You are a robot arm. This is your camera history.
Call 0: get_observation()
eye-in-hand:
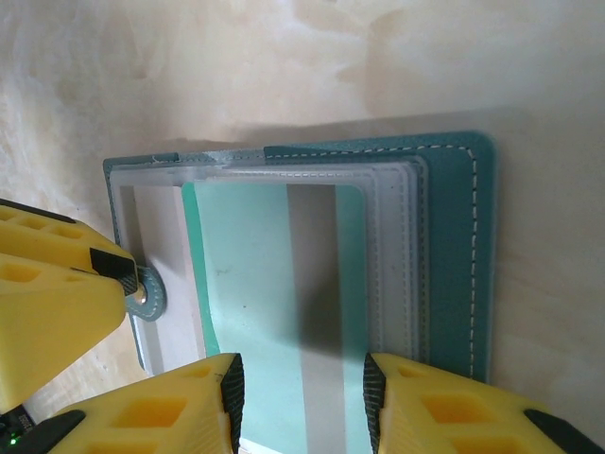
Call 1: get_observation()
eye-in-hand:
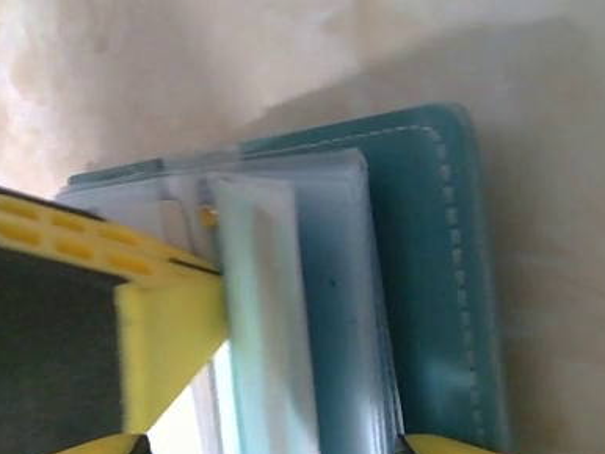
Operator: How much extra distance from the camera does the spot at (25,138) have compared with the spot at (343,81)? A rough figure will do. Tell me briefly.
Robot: The extra depth of the spot at (25,138) over the spot at (343,81) is 13cm.
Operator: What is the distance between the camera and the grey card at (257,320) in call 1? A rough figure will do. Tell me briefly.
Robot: In camera coordinates, the grey card at (257,320) in call 1 has a depth of 13cm.
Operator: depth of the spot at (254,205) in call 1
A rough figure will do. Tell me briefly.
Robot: The range from the camera to the spot at (254,205) in call 1 is 12cm.
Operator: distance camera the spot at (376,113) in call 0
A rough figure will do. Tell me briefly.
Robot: The estimated depth of the spot at (376,113) in call 0 from the camera is 9cm.
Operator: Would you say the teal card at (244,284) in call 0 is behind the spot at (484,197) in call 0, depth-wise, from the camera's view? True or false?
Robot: True
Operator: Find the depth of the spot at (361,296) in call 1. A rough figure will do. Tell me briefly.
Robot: From where the picture was taken, the spot at (361,296) in call 1 is about 10cm away.
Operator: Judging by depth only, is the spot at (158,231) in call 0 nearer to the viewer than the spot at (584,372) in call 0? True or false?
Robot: False
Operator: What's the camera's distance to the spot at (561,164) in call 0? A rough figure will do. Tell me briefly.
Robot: From where the picture was taken, the spot at (561,164) in call 0 is about 7cm away.
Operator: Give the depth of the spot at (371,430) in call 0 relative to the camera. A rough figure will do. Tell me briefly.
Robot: The spot at (371,430) in call 0 has a depth from the camera of 9cm.
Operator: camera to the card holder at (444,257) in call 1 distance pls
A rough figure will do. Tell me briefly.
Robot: The card holder at (444,257) in call 1 lies at roughly 10cm from the camera.
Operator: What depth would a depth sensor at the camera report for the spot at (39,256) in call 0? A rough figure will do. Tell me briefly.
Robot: Along the camera's viewing axis, the spot at (39,256) in call 0 is 13cm out.
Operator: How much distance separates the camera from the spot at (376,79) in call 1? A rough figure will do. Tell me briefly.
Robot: The estimated depth of the spot at (376,79) in call 1 from the camera is 11cm.
